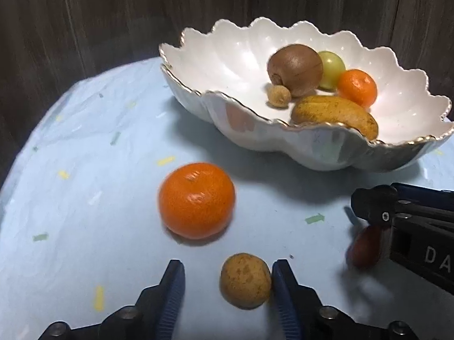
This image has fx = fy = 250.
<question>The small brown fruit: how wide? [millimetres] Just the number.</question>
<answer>25</answer>
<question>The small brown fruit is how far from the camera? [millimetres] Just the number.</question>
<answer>112</answer>
